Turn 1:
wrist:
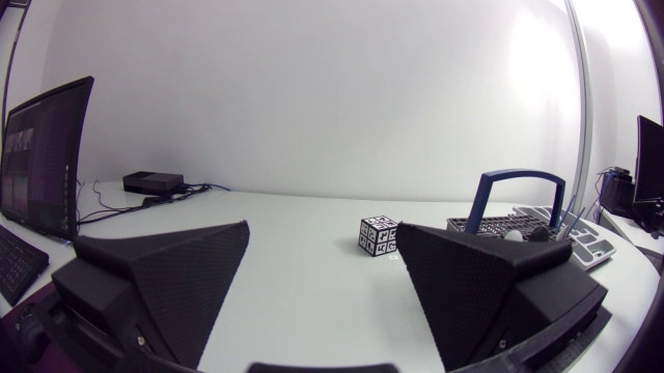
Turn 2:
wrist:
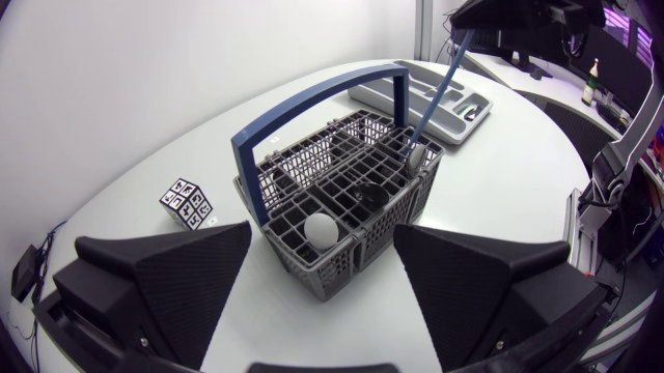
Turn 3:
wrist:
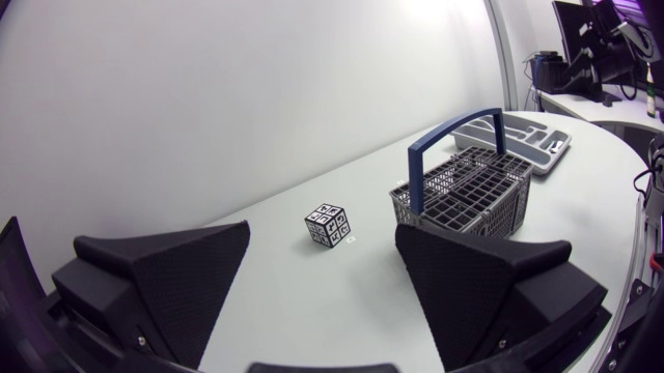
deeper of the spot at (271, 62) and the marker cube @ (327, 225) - The spot at (271, 62)
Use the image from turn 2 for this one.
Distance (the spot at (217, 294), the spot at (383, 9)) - 119cm
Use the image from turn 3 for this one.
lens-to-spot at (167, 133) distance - 62cm
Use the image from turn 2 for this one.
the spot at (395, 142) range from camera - 28cm
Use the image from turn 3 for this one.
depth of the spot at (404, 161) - 71cm
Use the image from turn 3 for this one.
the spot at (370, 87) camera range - 81cm
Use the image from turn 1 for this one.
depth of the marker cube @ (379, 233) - 43cm
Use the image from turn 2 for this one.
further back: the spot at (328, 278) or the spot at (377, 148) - The spot at (377, 148)
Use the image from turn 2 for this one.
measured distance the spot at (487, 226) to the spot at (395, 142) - 21cm
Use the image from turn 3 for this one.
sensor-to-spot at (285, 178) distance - 79cm
